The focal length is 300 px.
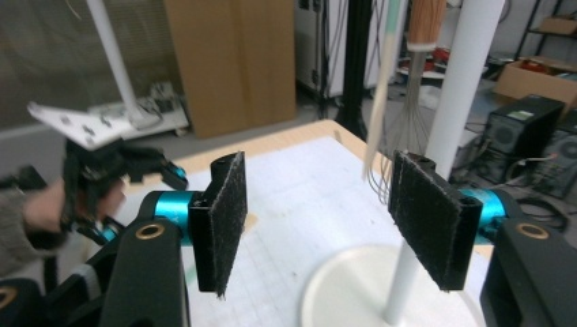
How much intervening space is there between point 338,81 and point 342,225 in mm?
1885

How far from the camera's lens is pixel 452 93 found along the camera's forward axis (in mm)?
181

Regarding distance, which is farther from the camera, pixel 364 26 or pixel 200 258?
pixel 364 26

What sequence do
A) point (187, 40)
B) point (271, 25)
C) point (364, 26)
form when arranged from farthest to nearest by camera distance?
point (271, 25), point (187, 40), point (364, 26)

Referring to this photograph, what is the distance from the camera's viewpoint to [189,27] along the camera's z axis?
1.64 metres

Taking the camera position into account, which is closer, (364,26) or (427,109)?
(364,26)

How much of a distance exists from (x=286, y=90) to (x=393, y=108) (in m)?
0.90

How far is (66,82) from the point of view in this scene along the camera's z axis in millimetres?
2175

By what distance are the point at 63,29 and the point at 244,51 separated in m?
1.31

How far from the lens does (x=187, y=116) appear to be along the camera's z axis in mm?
2156

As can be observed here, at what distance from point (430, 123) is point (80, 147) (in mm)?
2214

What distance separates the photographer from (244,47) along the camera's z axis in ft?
5.95

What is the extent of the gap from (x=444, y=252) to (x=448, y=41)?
3203 millimetres

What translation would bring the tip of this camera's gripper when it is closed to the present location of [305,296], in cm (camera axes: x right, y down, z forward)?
(1.2, 15.4, 24.7)

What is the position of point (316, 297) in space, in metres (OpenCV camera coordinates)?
(0.034, 0.162, 0.357)

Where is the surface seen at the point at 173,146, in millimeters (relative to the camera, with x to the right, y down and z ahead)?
(-751, -113, 1931)

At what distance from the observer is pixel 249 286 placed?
38.6 centimetres

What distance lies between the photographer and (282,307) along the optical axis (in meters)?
0.36

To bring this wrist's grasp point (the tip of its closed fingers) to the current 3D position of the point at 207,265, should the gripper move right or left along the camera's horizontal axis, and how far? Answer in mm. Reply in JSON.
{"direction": "left", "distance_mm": 28}

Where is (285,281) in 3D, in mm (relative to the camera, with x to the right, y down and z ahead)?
(-4, 155, 390)

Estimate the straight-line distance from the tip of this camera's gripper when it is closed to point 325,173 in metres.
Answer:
0.47

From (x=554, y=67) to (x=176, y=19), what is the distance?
2626mm

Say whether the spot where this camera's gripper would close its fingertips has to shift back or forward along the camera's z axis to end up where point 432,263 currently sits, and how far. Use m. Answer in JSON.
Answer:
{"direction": "back", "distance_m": 0.034}

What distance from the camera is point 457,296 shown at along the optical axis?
348 millimetres

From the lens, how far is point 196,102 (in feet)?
6.17

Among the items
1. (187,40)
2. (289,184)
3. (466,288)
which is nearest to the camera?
(466,288)

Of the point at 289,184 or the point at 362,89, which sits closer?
the point at 289,184
